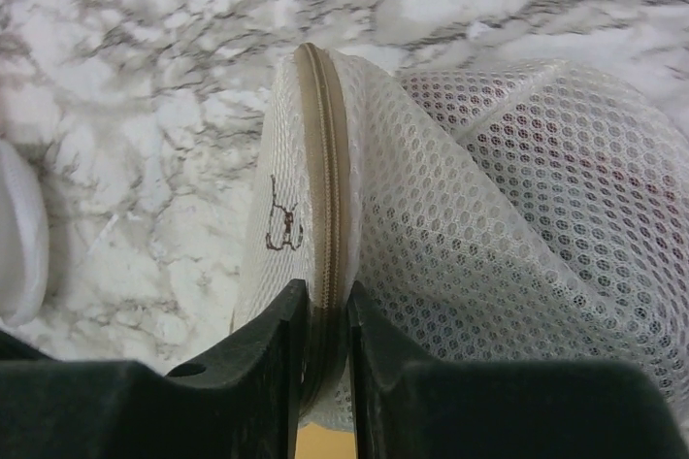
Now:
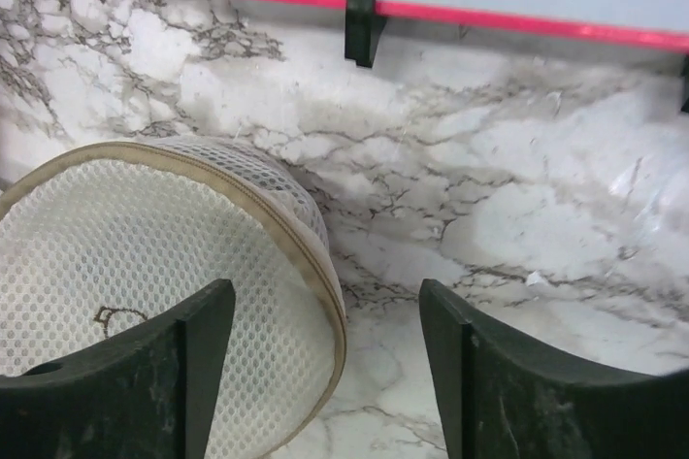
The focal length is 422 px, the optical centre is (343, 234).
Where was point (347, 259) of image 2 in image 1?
hidden
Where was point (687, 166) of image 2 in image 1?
out of view
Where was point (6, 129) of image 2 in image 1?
[6, 95]
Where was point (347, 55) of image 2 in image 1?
out of view
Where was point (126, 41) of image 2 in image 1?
out of view
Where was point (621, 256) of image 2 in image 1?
out of view
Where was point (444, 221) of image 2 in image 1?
[370, 10]
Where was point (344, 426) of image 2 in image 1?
hidden
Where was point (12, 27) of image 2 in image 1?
out of view
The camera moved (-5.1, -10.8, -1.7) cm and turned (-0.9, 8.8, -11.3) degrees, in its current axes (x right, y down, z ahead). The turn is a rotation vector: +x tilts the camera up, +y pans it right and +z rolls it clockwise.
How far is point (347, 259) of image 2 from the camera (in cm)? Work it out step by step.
Match in image 1: hidden, so can't triangulate
Depth by eye ≈ 25.1 cm
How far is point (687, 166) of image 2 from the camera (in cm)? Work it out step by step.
Match in image 1: out of view, so can't triangulate
Depth by eye ≈ 18.8 cm
